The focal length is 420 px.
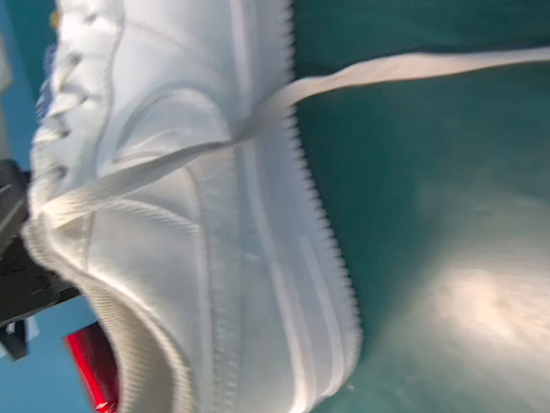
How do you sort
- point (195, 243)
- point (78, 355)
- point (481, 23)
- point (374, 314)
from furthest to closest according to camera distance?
point (78, 355) → point (374, 314) → point (195, 243) → point (481, 23)

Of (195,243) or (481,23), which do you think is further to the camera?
(195,243)

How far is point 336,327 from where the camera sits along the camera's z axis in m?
0.187

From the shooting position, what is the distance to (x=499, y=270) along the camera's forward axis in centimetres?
13.1

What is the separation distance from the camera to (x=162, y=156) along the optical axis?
16.4 cm

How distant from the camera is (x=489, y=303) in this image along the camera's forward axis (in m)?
0.138

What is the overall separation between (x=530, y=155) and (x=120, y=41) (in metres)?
0.156

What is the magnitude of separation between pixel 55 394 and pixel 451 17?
77.4 centimetres

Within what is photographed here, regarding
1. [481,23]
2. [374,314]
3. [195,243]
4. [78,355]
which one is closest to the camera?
[481,23]

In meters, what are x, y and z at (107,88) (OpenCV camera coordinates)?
(-0.062, -0.042, 0.184)

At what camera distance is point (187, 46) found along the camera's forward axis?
17.2 cm

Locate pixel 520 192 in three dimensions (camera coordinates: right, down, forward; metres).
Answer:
(0.078, -0.004, 0.119)

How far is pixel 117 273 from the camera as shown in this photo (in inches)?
6.41

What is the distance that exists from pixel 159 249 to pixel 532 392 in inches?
5.68

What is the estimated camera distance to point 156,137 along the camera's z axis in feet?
0.562

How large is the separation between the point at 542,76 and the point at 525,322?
0.252 ft

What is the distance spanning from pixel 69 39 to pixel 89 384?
0.514 m

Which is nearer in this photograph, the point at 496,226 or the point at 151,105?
the point at 496,226

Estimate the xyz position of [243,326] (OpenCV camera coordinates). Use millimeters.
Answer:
(-11, 44, 171)

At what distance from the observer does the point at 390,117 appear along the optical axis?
0.152 m

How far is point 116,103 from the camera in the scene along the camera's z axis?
18.1cm

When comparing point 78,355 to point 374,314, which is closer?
point 374,314

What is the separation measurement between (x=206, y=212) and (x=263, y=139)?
37 millimetres
